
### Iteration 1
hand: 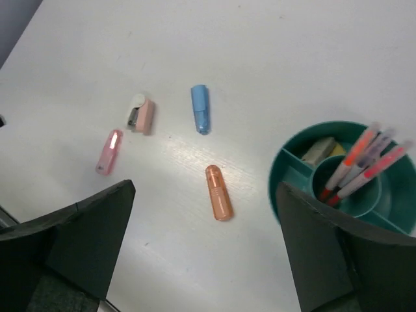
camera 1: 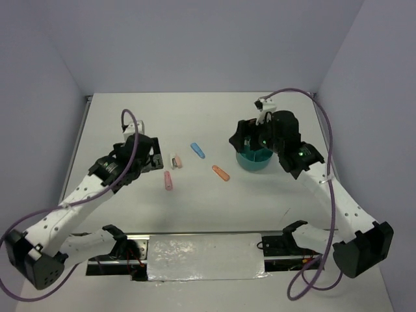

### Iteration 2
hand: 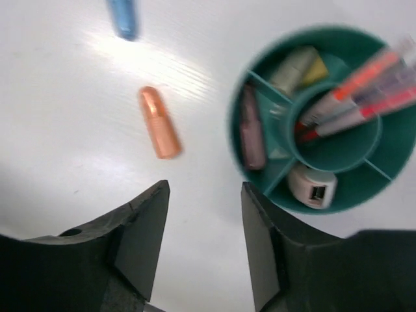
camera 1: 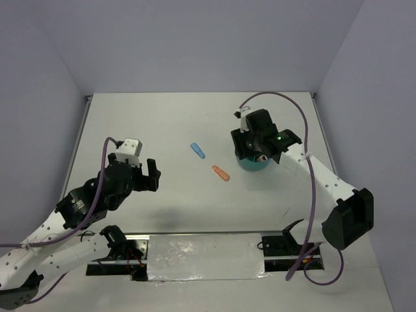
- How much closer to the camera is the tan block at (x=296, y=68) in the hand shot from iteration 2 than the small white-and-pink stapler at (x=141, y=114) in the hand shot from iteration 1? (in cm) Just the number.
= 21.3
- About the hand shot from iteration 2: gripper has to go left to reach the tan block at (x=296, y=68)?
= no
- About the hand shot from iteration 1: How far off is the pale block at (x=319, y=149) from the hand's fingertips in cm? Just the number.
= 21.2
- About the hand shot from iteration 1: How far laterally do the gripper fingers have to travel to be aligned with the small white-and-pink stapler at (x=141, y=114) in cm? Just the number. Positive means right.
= -11.9
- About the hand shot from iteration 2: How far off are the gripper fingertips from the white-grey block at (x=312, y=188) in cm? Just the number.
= 11.2
